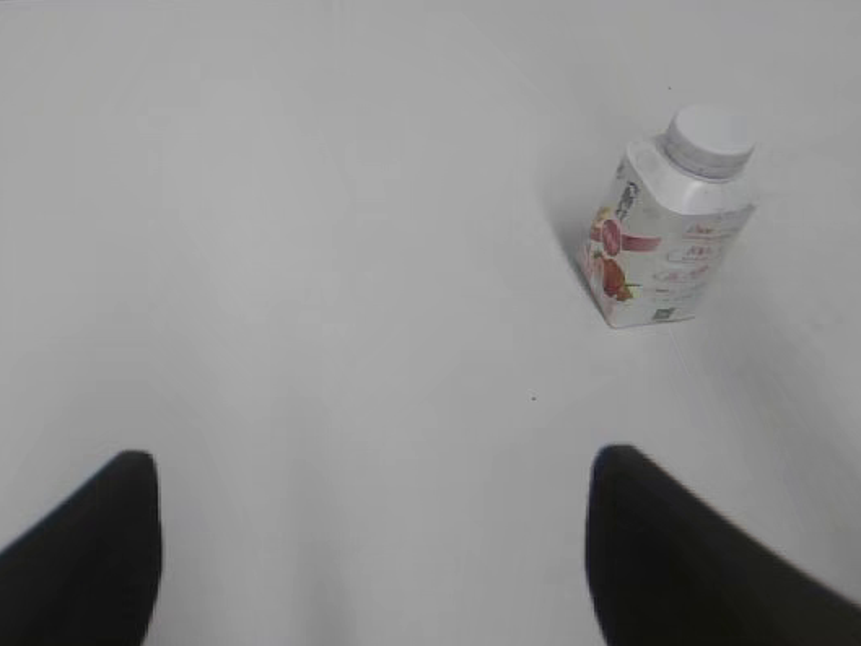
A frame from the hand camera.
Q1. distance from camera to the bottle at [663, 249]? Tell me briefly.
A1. Estimated at 28.0 cm.

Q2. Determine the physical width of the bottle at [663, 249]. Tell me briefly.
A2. About 4.4 cm across.

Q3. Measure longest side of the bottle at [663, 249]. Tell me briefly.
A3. It measures roughly 9.0 cm.

